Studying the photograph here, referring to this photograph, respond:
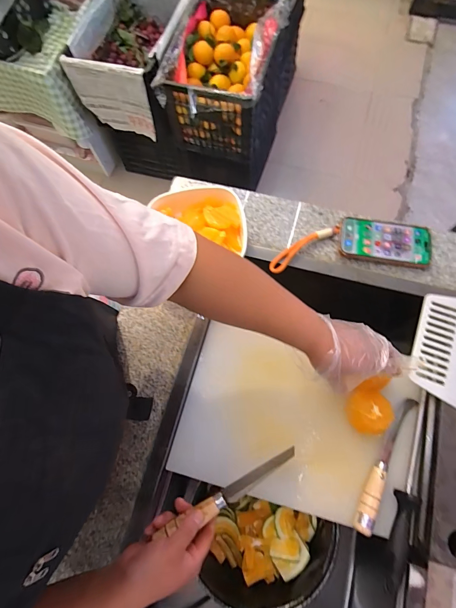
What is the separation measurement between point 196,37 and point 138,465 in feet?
4.852

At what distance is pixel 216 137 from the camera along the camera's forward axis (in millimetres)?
1221

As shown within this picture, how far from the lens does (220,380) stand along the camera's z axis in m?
0.502

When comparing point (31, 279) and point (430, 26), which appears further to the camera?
point (430, 26)

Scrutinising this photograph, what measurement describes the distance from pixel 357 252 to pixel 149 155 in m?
1.255

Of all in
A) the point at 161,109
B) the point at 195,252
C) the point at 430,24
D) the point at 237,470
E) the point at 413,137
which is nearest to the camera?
the point at 195,252

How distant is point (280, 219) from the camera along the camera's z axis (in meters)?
0.577

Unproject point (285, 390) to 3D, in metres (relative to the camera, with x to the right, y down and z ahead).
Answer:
(0.088, 0.133, 0.496)

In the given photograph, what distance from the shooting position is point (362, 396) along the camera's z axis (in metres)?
0.467

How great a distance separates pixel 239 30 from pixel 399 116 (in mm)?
983

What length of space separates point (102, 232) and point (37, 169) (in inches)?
2.24

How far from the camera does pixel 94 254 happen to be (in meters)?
0.246

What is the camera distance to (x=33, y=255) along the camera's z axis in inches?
8.07

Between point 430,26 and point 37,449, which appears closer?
point 37,449

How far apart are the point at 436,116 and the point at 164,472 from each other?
214.2 cm

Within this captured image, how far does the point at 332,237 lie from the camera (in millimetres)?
549

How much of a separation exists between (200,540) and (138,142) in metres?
1.488

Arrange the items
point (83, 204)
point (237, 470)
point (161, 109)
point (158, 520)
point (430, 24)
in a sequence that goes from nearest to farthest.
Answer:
point (83, 204) → point (158, 520) → point (237, 470) → point (161, 109) → point (430, 24)

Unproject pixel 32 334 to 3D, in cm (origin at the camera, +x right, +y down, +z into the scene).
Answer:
(-12.8, 2.0, 21.0)

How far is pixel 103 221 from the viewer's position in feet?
0.814

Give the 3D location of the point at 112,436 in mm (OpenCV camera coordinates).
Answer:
(-105, 121, 293)

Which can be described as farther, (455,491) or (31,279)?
(455,491)

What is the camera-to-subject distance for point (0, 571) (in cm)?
20.2
